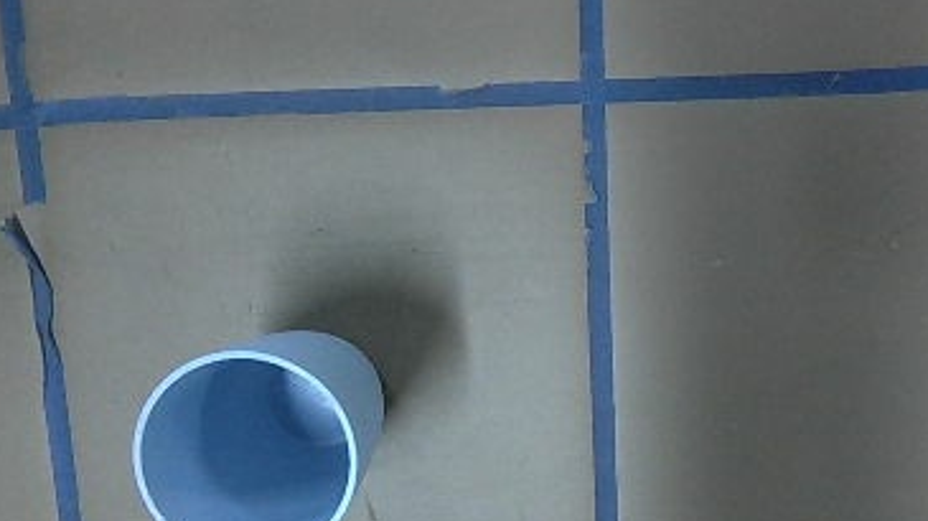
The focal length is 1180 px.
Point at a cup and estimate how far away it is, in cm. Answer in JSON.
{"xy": [252, 440], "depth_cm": 50.4}
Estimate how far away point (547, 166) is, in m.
0.501
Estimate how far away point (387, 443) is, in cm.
52.5
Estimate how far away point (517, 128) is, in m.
0.498
